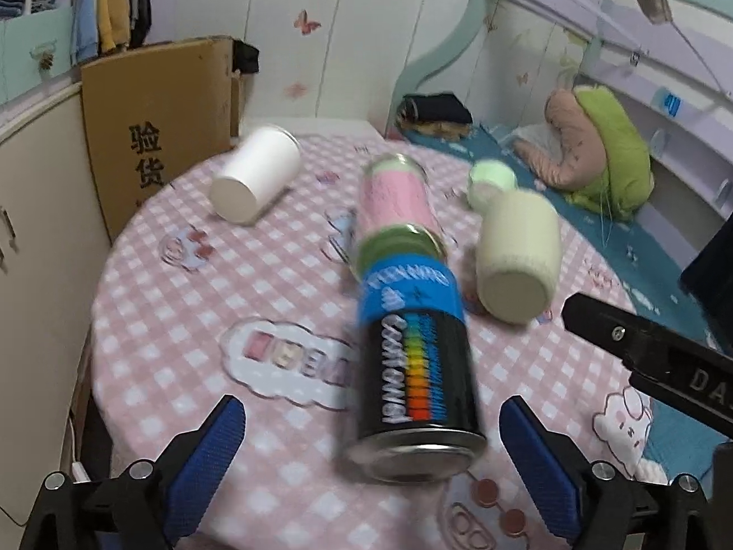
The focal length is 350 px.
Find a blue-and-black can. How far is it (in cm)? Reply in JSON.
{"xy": [416, 389], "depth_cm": 13.7}
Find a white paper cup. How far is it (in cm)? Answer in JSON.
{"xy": [264, 163], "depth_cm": 27.9}
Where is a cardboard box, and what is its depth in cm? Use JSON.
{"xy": [154, 106], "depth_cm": 69.5}
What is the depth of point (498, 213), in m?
0.27
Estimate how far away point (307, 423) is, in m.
0.18
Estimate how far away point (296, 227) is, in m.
0.30
